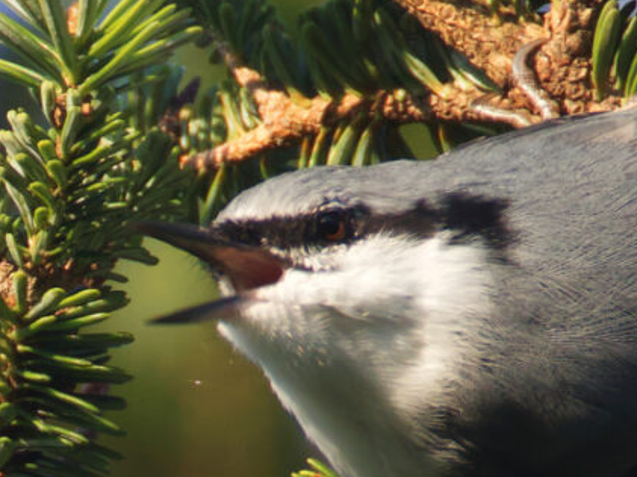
I want to know how far the brown twig at pixel (335, 112) is from the camera. Report lengths in m.

0.311 m

Give me the direct distance from the perched bird at pixel (624, 277) to the brown twig at pixel (335, 112). Report lengths in m.

0.043 m

The perched bird — depth? Report lengths in m.

0.319 m

